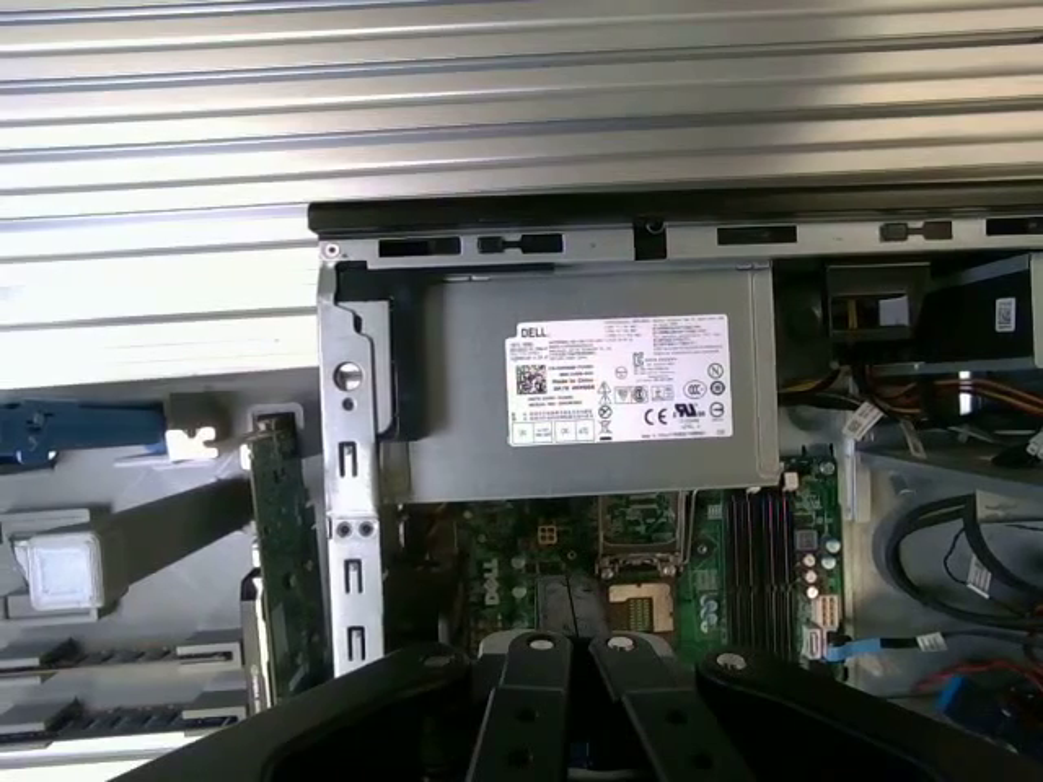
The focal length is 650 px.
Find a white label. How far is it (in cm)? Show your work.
Position in the image: (615, 382)
Edge pixels: (508, 385), (731, 374)
Apparent size = √((731 - 508)² + (385 - 374)²) = 223 px
True size ≈ 7.8 cm
Depth = focal length × true size / apparent size = 650 × 7.8 / 223 = 22.7 cm
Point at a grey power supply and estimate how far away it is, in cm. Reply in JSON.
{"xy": [473, 442], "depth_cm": 22.2}
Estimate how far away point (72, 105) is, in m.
0.374
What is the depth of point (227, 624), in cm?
37.2
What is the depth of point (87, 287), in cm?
37.6
